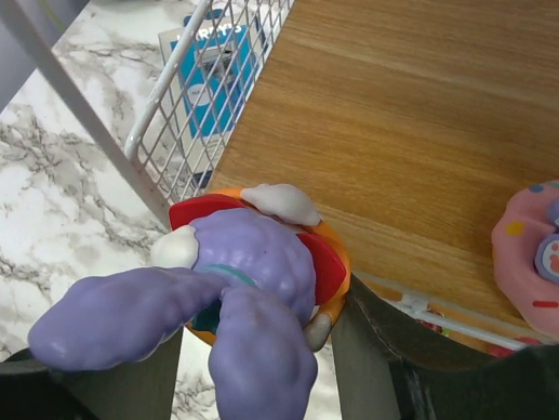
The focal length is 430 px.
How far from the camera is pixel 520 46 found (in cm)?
19.8

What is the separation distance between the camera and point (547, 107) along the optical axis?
0.186 metres

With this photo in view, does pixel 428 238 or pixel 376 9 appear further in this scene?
pixel 376 9

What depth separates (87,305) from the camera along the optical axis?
72 millimetres

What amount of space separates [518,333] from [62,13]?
2.029 ft

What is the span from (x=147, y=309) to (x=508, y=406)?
0.059 m

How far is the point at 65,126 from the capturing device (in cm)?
48.9

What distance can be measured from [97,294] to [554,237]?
0.440 ft

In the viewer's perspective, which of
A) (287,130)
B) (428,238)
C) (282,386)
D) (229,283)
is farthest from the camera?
(287,130)

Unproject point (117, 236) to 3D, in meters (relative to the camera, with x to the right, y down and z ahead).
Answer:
(-0.170, 0.028, 0.440)

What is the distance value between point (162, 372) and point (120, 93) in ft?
1.505

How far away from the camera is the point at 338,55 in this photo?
0.201m

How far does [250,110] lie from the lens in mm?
193

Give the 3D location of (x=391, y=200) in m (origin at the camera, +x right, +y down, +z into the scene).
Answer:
(0.046, -0.004, 0.174)

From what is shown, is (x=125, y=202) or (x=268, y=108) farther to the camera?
(x=125, y=202)

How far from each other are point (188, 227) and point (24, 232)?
41.6 cm

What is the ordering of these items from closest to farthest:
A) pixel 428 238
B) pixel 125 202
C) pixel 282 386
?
1. pixel 282 386
2. pixel 428 238
3. pixel 125 202

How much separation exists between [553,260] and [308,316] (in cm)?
8.3

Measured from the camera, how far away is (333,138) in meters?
0.186

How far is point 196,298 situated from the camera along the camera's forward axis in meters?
0.090

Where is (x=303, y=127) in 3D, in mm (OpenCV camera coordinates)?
(10, -36, 189)

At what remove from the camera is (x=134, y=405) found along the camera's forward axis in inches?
3.52

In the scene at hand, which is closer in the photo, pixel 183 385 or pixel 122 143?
pixel 183 385
